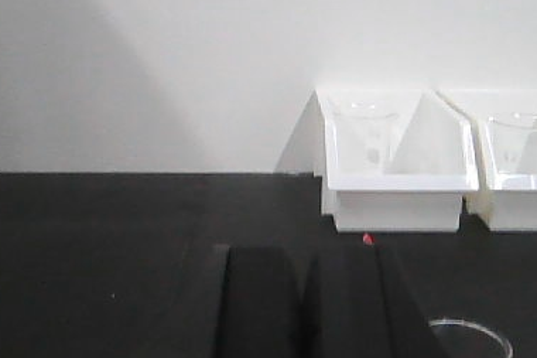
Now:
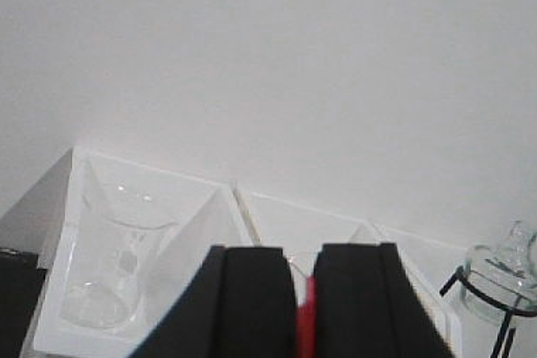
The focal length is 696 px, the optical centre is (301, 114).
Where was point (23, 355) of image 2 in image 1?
[324, 213]
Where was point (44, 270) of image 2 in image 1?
[320, 175]
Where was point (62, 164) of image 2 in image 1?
[311, 104]
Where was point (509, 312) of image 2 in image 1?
out of view
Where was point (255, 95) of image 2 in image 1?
[430, 16]
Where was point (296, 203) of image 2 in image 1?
[488, 90]
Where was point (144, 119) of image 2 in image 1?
[356, 57]
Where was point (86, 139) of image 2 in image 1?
[322, 82]
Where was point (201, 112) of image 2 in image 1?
[394, 40]
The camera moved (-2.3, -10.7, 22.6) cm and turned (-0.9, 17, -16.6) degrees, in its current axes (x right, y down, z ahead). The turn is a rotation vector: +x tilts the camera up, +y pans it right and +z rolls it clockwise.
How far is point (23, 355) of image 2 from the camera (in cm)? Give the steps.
Match in image 1: (324, 213)
Lens distortion: small
With the camera's turn undone = (324, 213) rotated by (0.9, -17, 16.6) degrees = (87, 178)
Shift in y = 178 - 355 = -177 px
Pixels from centre = 178 - 114 = 64 px
Depth = (focal length · move down - pixels from centre · move ahead) / shift = (696 · (-10.7) - 64 · 22.6) / (-177) = (-7447.2 - 1446.4) / (-177) = -8893.6 / (-177) = 50.2 cm
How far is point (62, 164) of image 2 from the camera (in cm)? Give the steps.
Match in image 1: (311, 104)
Lens distortion: small
With the camera's turn undone = (311, 104) rotated by (0.9, -17, 16.6) degrees = (106, 65)
Shift in y = 65 - 164 = -99 px
Pixels from centre = 65 - 114 = -49 px
Depth = (focal length · move down - pixels from centre · move ahead) / shift = (696 · (-10.7) - (-49) · 22.6) / (-99) = (-7447.2 - (-1107.4)) / (-99) = -6339.8 / (-99) = 64.0 cm
